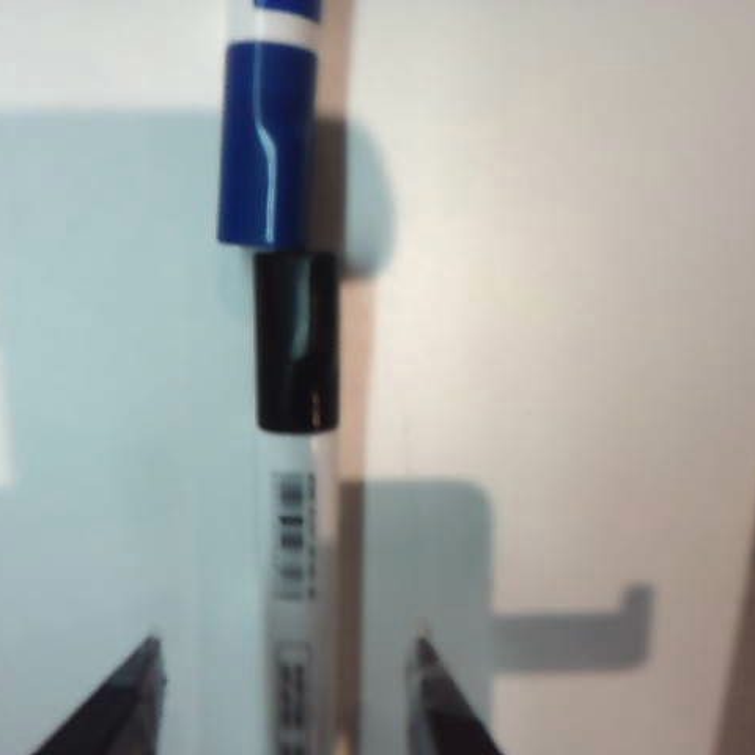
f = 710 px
How distant is the black marker at (293, 598) from the gripper fingertips, in centimetres? Roughly is fine. Format: JSON
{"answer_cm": 3}
Distance of the black cap at (296, 343) from the gripper fingertips, in centimetres? Roughly is fine. Format: JSON
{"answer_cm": 5}
